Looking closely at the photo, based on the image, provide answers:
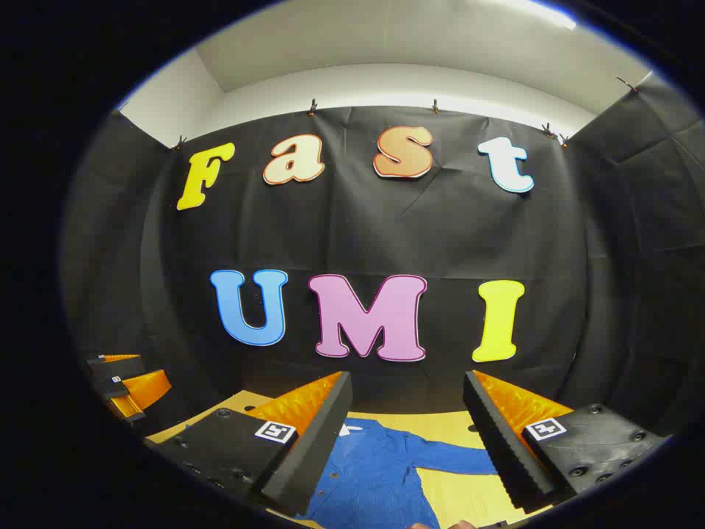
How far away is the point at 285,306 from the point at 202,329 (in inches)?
18.38

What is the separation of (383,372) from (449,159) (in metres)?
0.855

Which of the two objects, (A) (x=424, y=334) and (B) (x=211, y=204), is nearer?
(A) (x=424, y=334)

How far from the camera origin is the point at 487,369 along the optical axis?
62.5cm

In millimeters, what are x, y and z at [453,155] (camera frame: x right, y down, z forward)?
(327, -432, 673)

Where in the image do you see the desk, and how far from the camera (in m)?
[454,426], 0.571 m

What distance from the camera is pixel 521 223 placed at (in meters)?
0.612

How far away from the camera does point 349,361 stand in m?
0.735

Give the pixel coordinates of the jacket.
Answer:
[383,477]

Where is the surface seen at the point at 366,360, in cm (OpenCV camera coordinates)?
(3.5, 36.0, 72.2)

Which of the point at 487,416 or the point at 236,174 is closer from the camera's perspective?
the point at 487,416

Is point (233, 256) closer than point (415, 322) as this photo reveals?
No

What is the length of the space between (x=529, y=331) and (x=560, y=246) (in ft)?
1.191

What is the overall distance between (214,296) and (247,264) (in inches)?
8.87

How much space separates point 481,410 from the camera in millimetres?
79

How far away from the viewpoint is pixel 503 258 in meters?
0.622

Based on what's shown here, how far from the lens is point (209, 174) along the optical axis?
82.7 cm

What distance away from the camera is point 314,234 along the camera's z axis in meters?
0.752

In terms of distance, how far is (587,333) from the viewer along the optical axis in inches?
19.94
